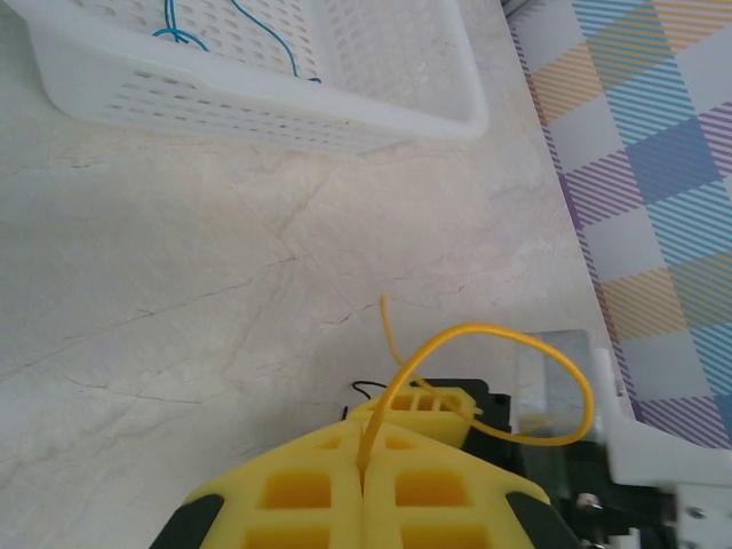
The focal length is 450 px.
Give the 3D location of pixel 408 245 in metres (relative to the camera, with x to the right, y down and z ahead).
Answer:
(0.040, -0.025, 0.369)

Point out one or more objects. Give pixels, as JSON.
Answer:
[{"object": "yellow cable", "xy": [515, 333]}]

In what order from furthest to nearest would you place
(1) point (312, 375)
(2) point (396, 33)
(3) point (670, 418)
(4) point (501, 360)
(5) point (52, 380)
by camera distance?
(3) point (670, 418), (4) point (501, 360), (2) point (396, 33), (1) point (312, 375), (5) point (52, 380)

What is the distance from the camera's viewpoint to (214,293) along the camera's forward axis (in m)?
0.246

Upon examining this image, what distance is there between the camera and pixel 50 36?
0.420ft

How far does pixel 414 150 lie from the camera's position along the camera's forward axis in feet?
1.351

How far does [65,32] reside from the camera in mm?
127

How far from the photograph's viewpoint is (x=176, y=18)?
270 millimetres

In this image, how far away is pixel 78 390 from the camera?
0.193 metres

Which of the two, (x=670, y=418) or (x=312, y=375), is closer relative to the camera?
(x=312, y=375)

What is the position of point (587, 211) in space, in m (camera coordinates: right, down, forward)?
(0.342, -0.098, 0.670)

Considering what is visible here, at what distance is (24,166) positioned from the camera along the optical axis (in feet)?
0.664

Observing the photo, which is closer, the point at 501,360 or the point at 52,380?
the point at 52,380

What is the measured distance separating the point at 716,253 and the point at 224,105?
0.627m

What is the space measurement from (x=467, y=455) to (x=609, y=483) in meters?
0.083

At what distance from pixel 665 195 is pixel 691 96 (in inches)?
4.94

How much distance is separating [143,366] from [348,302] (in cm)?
13.7

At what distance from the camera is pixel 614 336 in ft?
2.141
